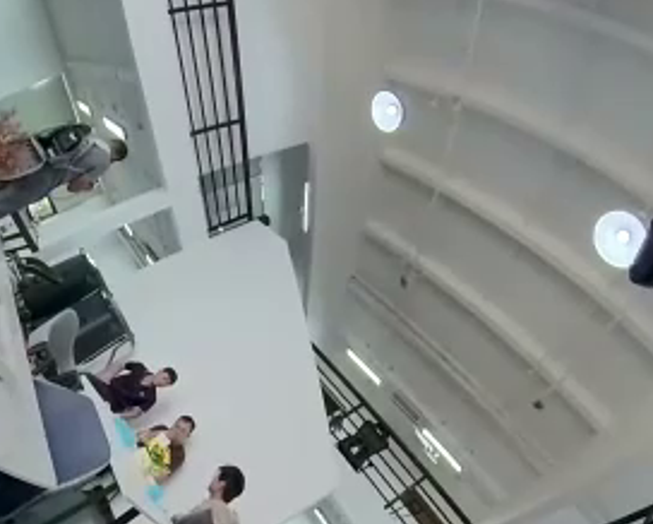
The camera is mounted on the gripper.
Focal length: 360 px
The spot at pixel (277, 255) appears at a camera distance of 4.86 m.
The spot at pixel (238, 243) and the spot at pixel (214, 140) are 1.44 m apart.
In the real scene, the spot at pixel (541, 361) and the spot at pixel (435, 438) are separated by 2.59 m, point to point.
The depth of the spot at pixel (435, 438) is 6.38 m.
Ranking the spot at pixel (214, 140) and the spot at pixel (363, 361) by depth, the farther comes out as the spot at pixel (363, 361).
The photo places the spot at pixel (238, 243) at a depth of 4.88 m.
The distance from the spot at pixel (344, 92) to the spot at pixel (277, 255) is 2.70 m.
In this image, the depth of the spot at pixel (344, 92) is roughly 5.60 m.
